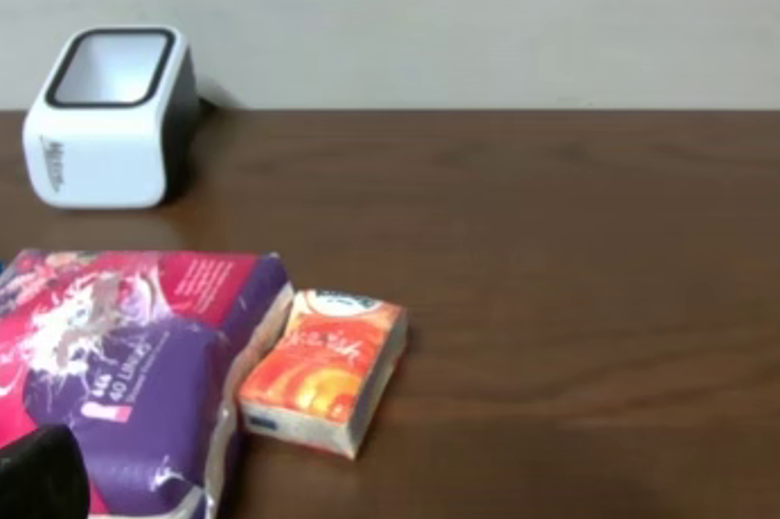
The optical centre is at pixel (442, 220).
State the position of the packet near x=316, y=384 relative to the fingertips of the gripper as x, y, z values in millimetres, with the camera axes being x right, y down, z forward. -50, 30, 196
